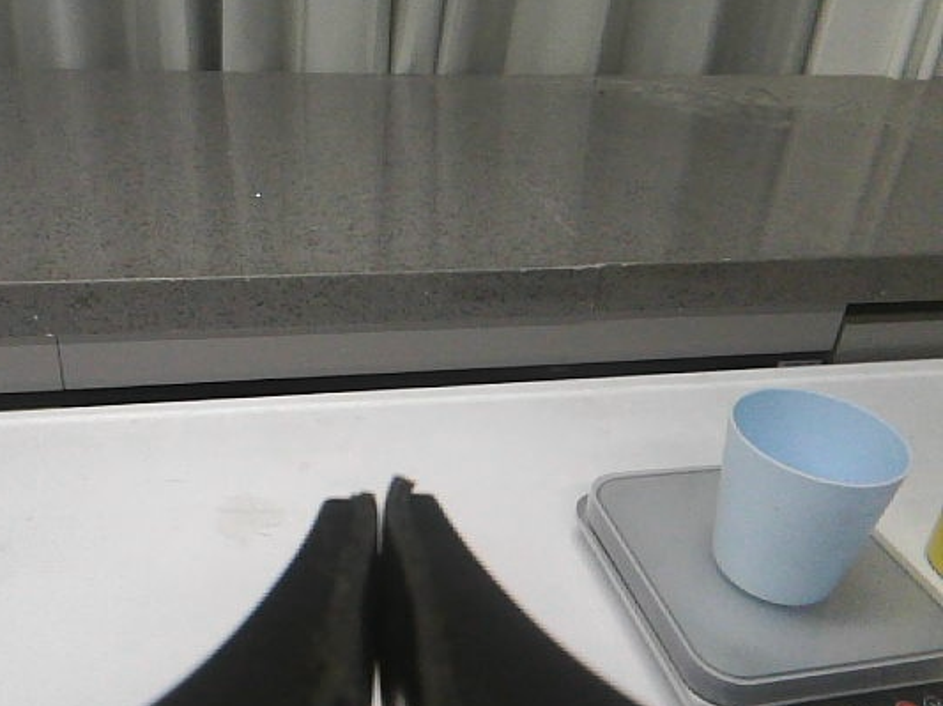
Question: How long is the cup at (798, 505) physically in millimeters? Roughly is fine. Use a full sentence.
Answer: The length of the cup at (798, 505) is about 101 millimeters.

